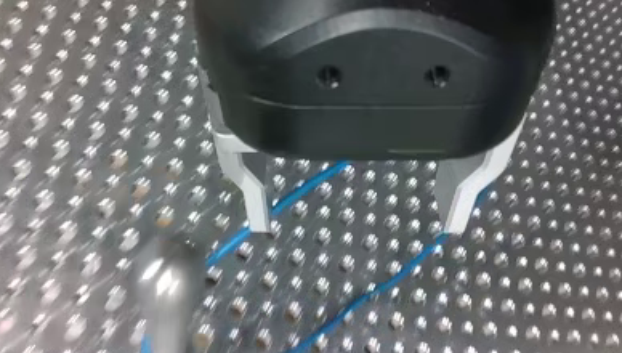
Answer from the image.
- depth from camera for the surface at <569, 177>
[m]
- About 0.342 meters.
- Tell which is farther away: the surface at <597, 177> or the surface at <189, 106>.
- The surface at <597, 177>.
- Find the depth of the surface at <544, 260>. [m]
- About 0.302 meters.
- Compute the depth of the surface at <369, 199> in camera coordinates. [m]
- About 0.289 meters.
- Give me the direct distance from the surface at <569, 177> to the surface at <395, 194>. [m]
- About 0.140 meters.
